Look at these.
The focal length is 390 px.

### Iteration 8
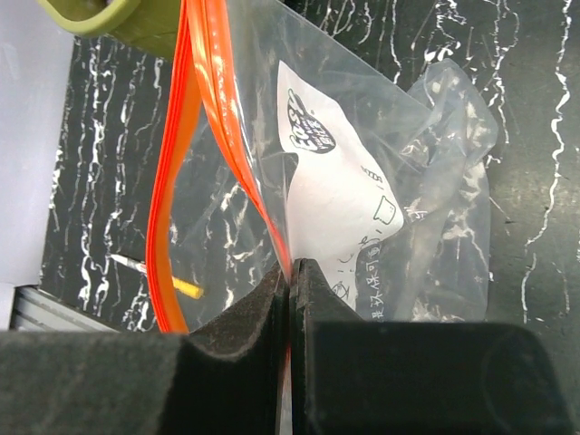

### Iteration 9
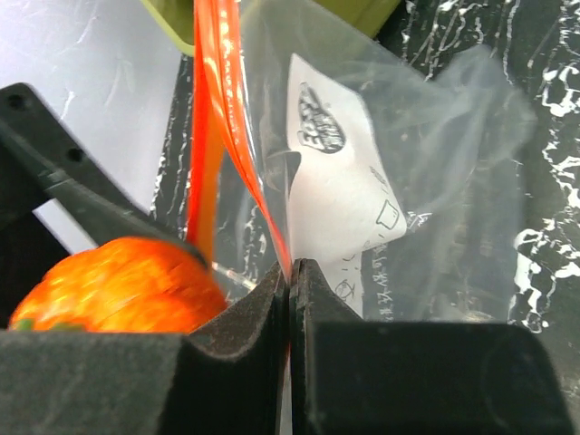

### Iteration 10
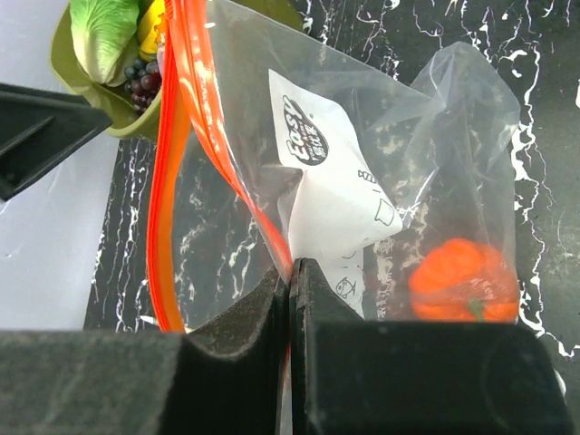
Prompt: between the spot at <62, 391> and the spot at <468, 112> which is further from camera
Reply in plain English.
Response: The spot at <468, 112> is the more distant one.

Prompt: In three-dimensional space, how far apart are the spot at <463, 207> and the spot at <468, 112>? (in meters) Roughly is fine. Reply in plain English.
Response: Estimated: 0.10 m.

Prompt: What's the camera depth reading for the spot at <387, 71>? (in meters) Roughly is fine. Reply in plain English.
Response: Close to 0.46 m.

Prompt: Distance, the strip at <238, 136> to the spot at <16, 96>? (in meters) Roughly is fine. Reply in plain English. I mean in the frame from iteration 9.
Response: It's about 0.13 m.

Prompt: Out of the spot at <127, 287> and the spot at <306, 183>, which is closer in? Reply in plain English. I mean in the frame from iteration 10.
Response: The spot at <306, 183> is nearer.

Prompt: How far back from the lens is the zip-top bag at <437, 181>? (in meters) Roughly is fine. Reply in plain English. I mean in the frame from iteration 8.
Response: Roughly 0.33 m from the viewpoint.

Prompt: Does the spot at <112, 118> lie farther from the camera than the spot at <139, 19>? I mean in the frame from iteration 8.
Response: yep

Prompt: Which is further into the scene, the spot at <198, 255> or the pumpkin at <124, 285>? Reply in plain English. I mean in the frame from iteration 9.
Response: Farther: the spot at <198, 255>

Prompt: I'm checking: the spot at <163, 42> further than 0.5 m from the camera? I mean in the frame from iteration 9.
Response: yep

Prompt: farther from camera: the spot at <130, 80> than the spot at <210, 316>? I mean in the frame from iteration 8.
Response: yep

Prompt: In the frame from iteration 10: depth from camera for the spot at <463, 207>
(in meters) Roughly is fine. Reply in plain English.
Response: The depth is 0.37 m.

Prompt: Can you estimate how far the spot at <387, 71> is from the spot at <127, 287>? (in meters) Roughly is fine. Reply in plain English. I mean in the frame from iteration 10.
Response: Approximately 0.53 m.

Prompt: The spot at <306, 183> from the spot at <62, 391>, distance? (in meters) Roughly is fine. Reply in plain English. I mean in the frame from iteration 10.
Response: Around 0.13 m.

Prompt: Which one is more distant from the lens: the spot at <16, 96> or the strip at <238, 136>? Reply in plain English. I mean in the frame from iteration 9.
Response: The spot at <16, 96> is further away.

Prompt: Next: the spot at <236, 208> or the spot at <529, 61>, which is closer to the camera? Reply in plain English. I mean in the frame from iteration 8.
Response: The spot at <529, 61> is in front.

